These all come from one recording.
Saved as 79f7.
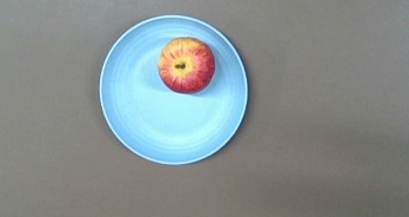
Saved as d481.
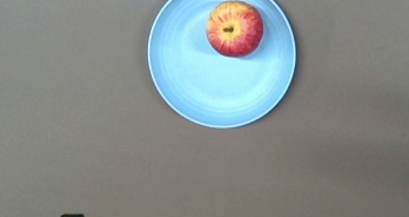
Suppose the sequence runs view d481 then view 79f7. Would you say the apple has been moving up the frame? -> no
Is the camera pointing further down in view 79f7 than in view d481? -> no
